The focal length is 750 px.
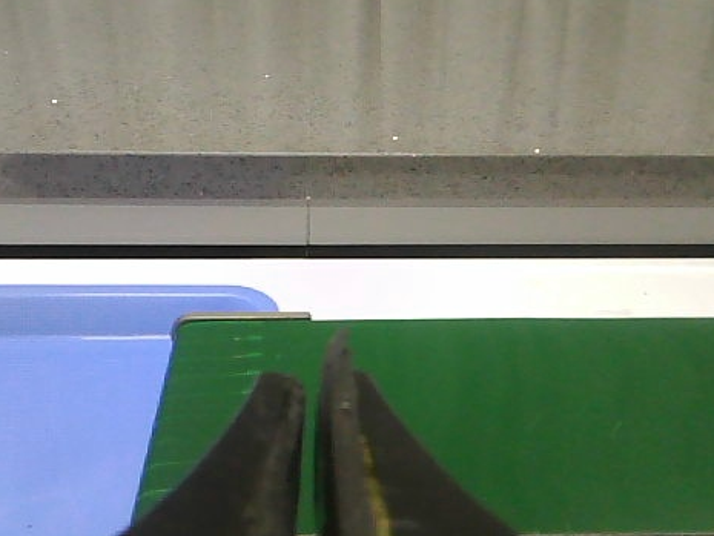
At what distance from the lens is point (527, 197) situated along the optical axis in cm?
60.7

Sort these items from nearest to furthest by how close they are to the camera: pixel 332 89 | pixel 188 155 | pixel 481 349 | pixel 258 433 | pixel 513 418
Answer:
pixel 258 433, pixel 513 418, pixel 481 349, pixel 188 155, pixel 332 89

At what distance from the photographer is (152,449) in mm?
347

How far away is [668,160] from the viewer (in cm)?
59.4

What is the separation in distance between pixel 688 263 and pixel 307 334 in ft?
1.21

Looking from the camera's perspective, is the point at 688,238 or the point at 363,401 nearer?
the point at 363,401

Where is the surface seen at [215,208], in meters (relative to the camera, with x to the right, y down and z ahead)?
(-0.113, -0.048, 0.597)

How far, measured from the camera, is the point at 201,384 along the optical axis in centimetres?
38.4

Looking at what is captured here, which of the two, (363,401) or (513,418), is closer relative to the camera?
(363,401)

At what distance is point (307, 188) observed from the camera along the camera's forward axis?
0.59 m

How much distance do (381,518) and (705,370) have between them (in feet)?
1.26

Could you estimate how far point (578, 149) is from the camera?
0.60 m

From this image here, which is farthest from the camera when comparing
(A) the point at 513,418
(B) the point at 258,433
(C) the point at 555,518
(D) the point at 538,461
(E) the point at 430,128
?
(E) the point at 430,128

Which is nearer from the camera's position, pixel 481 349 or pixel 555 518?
pixel 555 518

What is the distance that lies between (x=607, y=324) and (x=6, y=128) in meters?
0.47

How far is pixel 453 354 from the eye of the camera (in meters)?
0.41

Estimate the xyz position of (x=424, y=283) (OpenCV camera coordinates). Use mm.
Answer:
(53, 12, 602)

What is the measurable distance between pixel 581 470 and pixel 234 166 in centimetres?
34.4

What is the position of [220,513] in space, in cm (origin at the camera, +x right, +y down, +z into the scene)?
(-1.3, 2.3, 7.0)

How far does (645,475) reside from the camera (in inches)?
13.57

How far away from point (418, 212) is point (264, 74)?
24.0 centimetres

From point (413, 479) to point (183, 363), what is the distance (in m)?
0.34

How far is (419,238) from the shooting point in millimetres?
626
